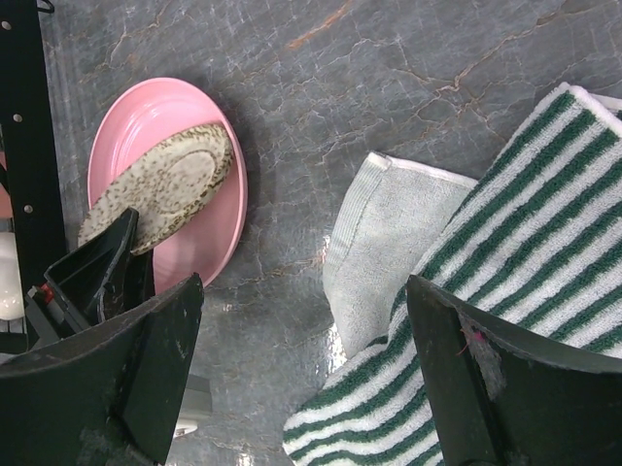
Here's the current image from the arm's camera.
Left or right: which way does the small white cloth near <400, 203> travel to reach the striped green-and-white cloth near <528, 251> in this shot?
Answer:
Right
In comparison with the pink plate near <160, 107>, is the striped green-and-white cloth near <528, 251> positioned left or right in the photo?
Answer:
Right
The pink plate near <160, 107> remains still. In the picture, must the striped green-and-white cloth near <528, 251> travel down or up to get to it?
Answer:
Up
When the pink plate near <160, 107> is moved to the small white cloth near <400, 203>, is the motion up or down in the image?
Answer:
Down
